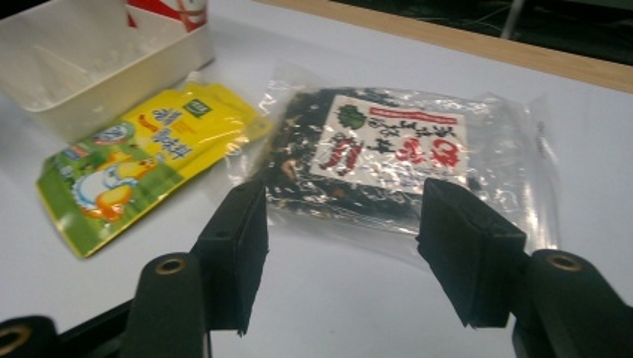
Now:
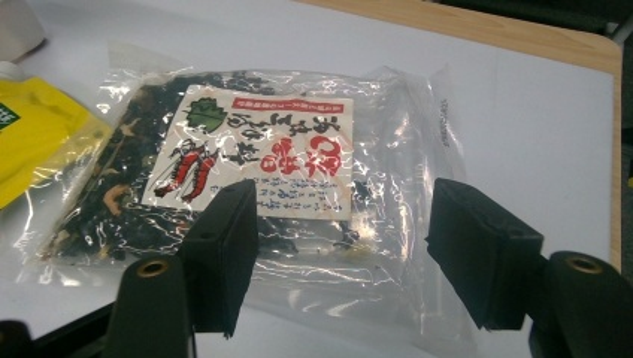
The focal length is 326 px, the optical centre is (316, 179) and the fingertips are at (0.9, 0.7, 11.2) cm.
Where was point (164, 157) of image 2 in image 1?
[323, 143]
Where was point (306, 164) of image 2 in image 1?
[431, 158]
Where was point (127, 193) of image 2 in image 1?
[298, 164]
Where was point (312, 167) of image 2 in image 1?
[436, 160]
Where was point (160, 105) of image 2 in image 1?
[314, 107]
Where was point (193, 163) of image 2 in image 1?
[344, 149]
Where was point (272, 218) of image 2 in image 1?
[405, 193]
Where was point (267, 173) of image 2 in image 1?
[401, 162]
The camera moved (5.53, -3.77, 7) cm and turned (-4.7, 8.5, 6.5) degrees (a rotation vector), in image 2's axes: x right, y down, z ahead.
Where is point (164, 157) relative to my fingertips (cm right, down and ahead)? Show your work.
Match in image 1: (323, 143)
Lens distortion: small
Without the rotation = (323, 143) rotated by (4.7, -8.5, -6.5) degrees = (268, 117)
Parallax in x = 268 - 164 = 104 px
Pixels from centre = 268 - 316 = -48 px
Depth = (focal length * move right - pixels from centre * move ahead) / parallax = (326 * 5.53 - (-48) * 7) / 104 = (1802.78 - (-336)) / 104 = 2138.78 / 104 = 20.6 cm
Right of the camera = (x - centre x) * depth / focal length = (164 - 316) * 20.6 / 326 = -9.6 cm
Down from the camera = (y - centre y) * depth / focal length = (157 - 179) * 20.6 / 326 = -1.4 cm
From the fingertips = (right, down, depth) - fingertips = (-9.6, -1.4, 20.6) - (0.9, 0.7, 11.2) = (-10.5, -2.1, 9.4) cm
Would closing now pinch that exact spot? no
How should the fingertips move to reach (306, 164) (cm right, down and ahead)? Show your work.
Match in image 1: (431, 158)
Lens distortion: small
Without the rotation = (431, 158) rotated by (4.7, -8.5, -6.5) degrees = (375, 122)
Parallax in x = 375 - 306 = 69 px
Pixels from centre = 375 - 316 = 59 px
Depth = (focal length * move right - pixels from centre * move ahead) / parallax = (326 * 5.53 - 59 * 7) / 69 = (1802.78 - 413) / 69 = 1389.78 / 69 = 20.1 cm
Right of the camera = (x - centre x) * depth / focal length = (306 - 316) * 20.1 / 326 = -0.6 cm
Down from the camera = (y - centre y) * depth / focal length = (164 - 179) * 20.1 / 326 = -0.9 cm
From the fingertips = (right, down, depth) - fingertips = (-0.6, -0.9, 20.1) - (0.9, 0.7, 11.2) = (-1.5, -1.6, 8.9) cm
Would closing now pinch that exact spot? no
